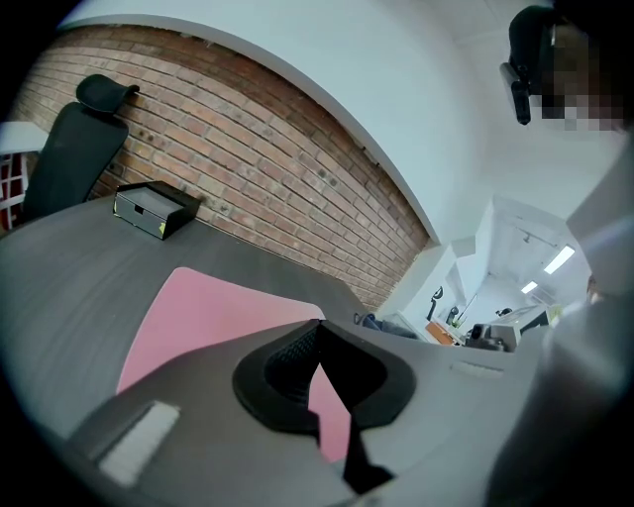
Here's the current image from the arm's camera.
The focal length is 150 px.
Which is the far one, the spot at <326, 325> or the spot at <228, 199>?
A: the spot at <326, 325> B: the spot at <228, 199>
=> B
The spot at <243, 166> — depth?
A: 825mm B: 518mm
=> B
What distance separates the spot at <306, 335> from the camera?
A: 85mm B: 128mm C: 193mm
=> A
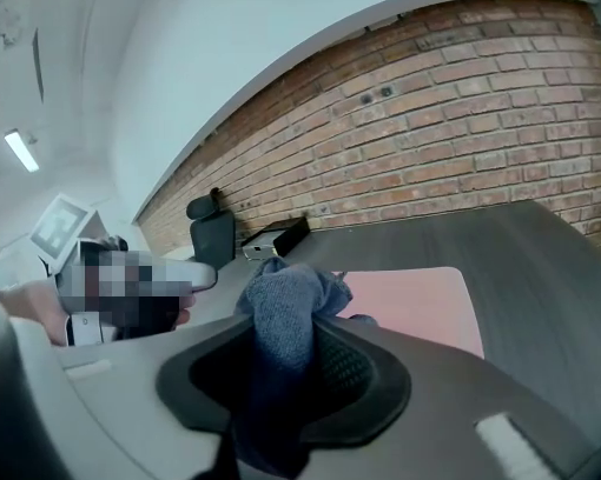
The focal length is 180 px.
Which is the far one, the cloth @ <284, 313> or the spot at <402, 234>?
A: the cloth @ <284, 313> B: the spot at <402, 234>
=> B
The spot at <394, 239> — depth?
A: 509mm B: 270mm C: 144mm D: 76mm
=> A
What distance separates the spot at <275, 112> from the camera?
A: 650mm B: 330mm
=> A
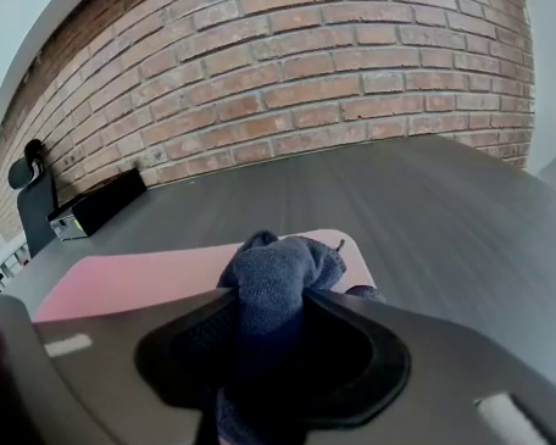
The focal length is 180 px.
Which is the far one, the spot at <242, 37> or the cloth @ <267, 276>?
A: the spot at <242, 37> B: the cloth @ <267, 276>
=> A
The brick wall @ <285, 53> — depth?
A: 145mm B: 308mm
=> B
What distance separates the spot at <384, 56> from the camera?
A: 477mm B: 295mm
=> B
